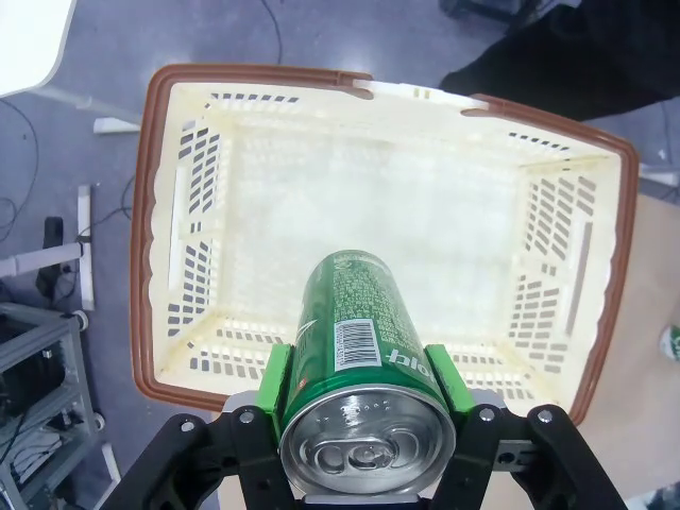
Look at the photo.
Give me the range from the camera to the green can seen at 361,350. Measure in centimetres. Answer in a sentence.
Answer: The distance from the camera to the green can seen at 361,350 is 11.1 centimetres.
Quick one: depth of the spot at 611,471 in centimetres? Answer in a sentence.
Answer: The camera sees the spot at 611,471 at a depth of 51.7 centimetres.
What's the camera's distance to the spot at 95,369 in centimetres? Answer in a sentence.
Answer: Relative to the camera, the spot at 95,369 sits at a depth of 140.5 centimetres.
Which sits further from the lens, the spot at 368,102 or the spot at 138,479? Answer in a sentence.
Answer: Comparing how far the spot at 138,479 and the spot at 368,102 are from the camera, the farther is the spot at 368,102.
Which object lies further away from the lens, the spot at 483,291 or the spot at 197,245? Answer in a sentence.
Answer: Of the spot at 483,291 and the spot at 197,245, the more remote from the camera is the spot at 483,291.
